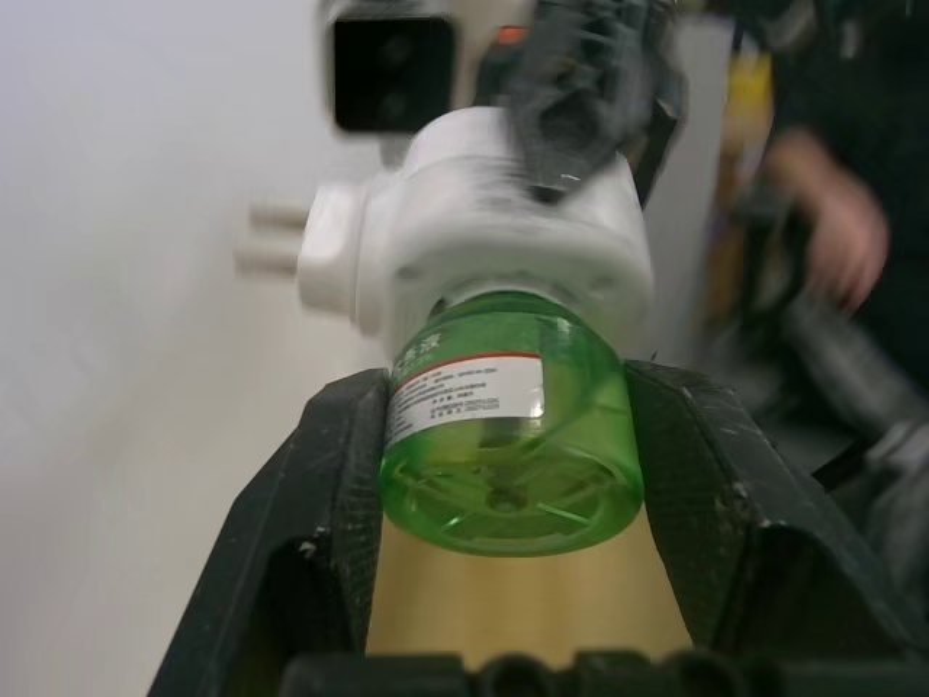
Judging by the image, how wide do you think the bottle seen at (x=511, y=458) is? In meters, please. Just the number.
0.036
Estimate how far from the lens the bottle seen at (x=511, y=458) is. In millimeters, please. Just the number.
80
